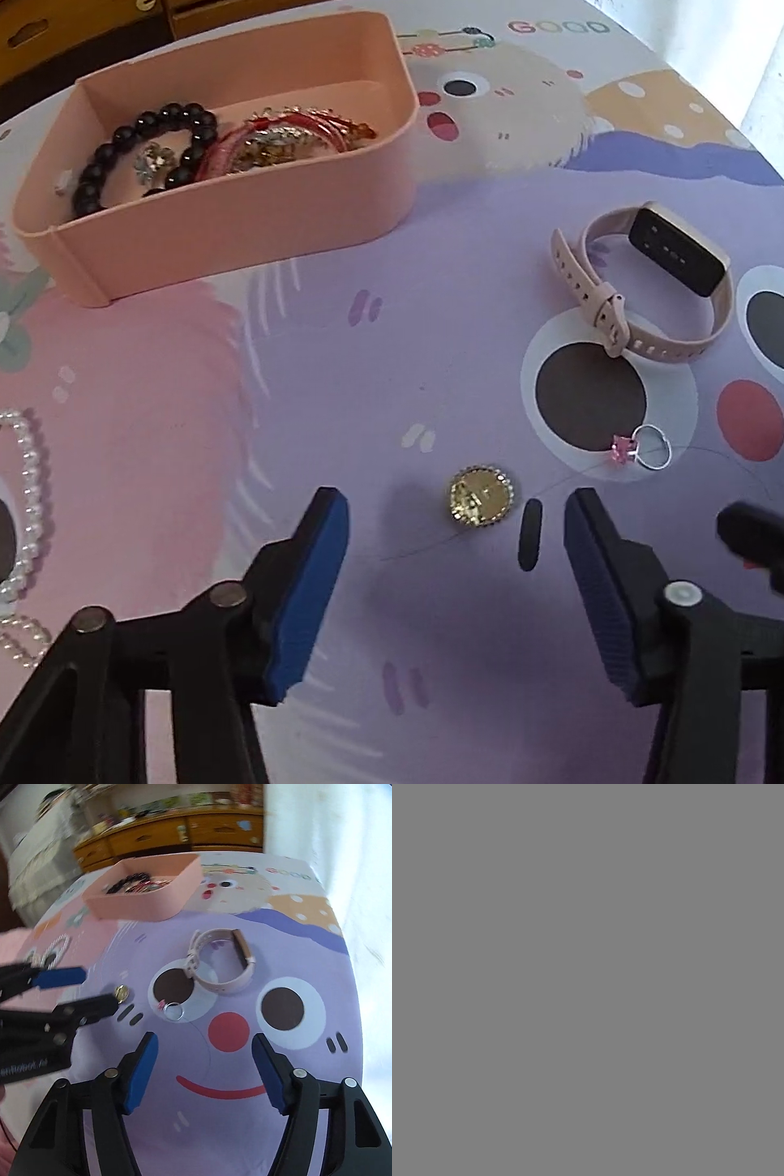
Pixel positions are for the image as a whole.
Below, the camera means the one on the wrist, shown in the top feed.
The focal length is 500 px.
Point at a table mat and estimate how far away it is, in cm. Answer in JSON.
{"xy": [310, 355], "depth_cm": 17.0}
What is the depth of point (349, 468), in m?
0.152
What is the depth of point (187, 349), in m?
0.168
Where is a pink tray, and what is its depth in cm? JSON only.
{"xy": [229, 233], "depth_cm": 16.7}
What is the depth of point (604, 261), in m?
0.198
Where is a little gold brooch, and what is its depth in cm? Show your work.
Position in the image: (480, 495)
Edge pixels: (448, 496), (515, 496)
Size in pixels = 515 - 448 = 67 px
Real size ~ 2.1 cm
Depth = focal length * real size / size in pixels = 500 * 2.1 / 67 = 15.7 cm
